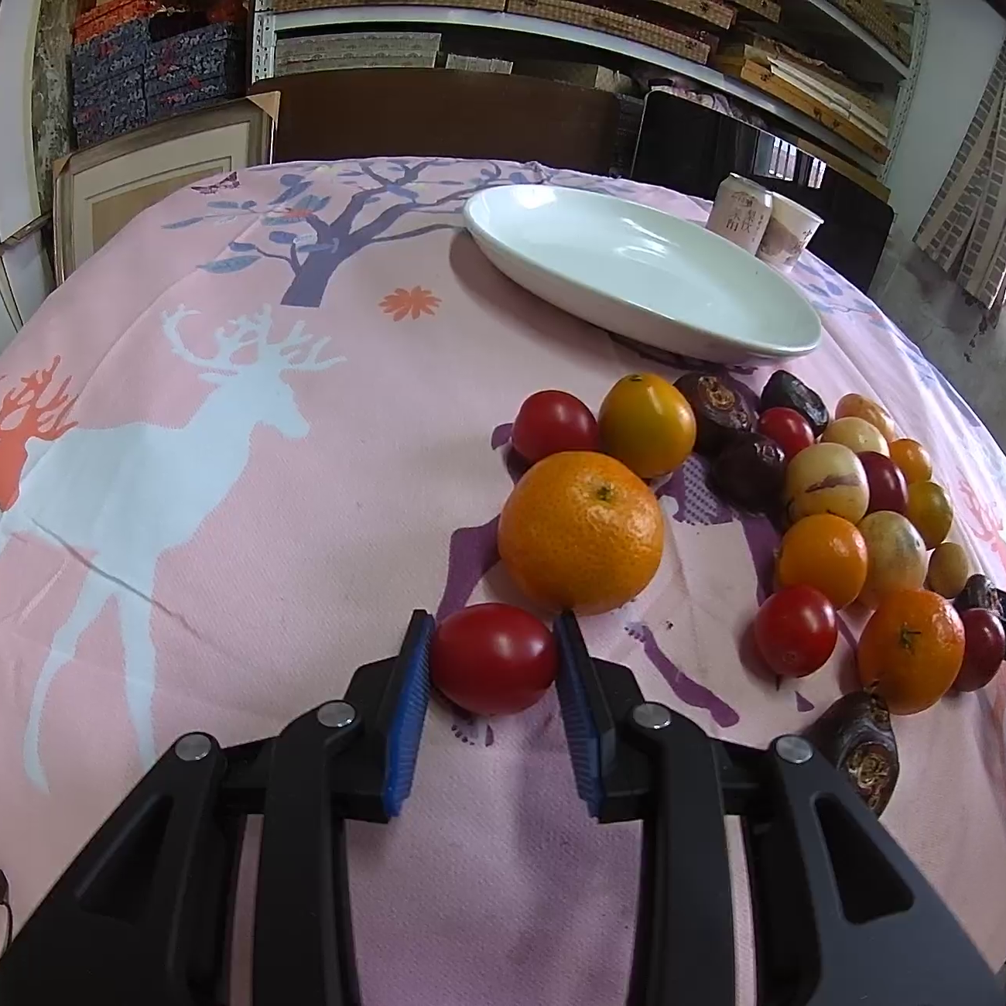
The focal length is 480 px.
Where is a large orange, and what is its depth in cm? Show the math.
Position in the image: (578, 521)
Edges: (499, 524), (663, 539)
Span in pixels = sqrt((663 - 499)^2 + (539 - 524)^2) = 165 px
Physical span: about 4.4 cm
Depth = focal length * physical span / span in pixels = 480 * 4.4 / 165 = 12.8 cm
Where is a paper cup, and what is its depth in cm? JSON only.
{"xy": [793, 225], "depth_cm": 37.5}
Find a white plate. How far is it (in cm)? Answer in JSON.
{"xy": [651, 277], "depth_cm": 29.9}
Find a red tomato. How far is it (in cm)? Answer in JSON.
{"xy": [492, 655], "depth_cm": 10.3}
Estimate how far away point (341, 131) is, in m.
0.789
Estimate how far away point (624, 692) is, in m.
0.087
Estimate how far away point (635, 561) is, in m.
0.118
